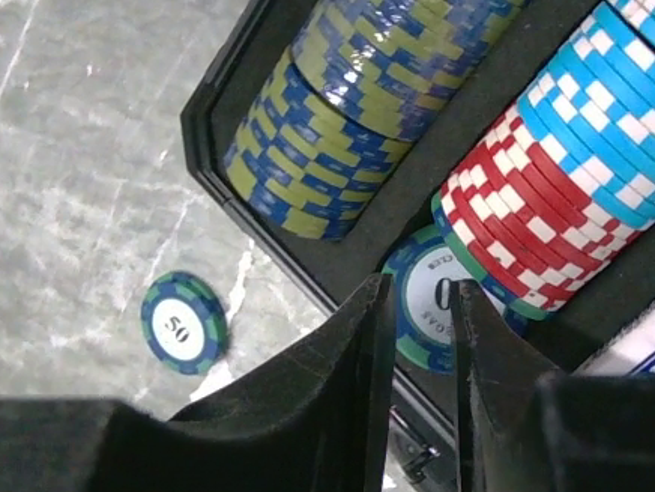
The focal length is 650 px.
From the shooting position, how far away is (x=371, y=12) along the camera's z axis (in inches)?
5.25

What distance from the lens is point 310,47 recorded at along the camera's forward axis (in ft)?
0.48

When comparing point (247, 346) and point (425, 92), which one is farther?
point (247, 346)

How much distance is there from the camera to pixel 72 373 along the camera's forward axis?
0.34m

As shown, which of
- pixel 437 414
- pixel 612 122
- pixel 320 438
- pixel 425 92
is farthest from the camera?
pixel 437 414

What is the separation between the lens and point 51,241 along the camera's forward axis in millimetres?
316

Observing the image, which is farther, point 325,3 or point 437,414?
point 437,414

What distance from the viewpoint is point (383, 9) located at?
0.13m

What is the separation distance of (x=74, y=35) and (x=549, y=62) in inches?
8.29

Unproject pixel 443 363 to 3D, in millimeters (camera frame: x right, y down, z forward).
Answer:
(29, 29, 162)

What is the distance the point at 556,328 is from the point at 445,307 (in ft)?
0.09

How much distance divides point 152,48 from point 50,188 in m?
0.09

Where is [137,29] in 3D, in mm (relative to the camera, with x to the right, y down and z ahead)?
(-70, -82, 257)

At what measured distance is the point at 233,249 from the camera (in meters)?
0.26

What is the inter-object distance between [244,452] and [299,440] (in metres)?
0.02

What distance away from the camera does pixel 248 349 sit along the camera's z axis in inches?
10.72

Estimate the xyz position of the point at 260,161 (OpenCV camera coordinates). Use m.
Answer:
(-0.015, -0.020, 0.159)

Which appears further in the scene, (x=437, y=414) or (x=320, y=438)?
(x=437, y=414)

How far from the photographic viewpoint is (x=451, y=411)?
167 mm

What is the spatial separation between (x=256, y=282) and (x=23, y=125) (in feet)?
0.43

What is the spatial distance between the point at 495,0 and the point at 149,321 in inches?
8.21

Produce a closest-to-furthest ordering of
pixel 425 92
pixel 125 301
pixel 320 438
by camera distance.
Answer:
pixel 320 438
pixel 425 92
pixel 125 301

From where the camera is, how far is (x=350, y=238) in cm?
17.1
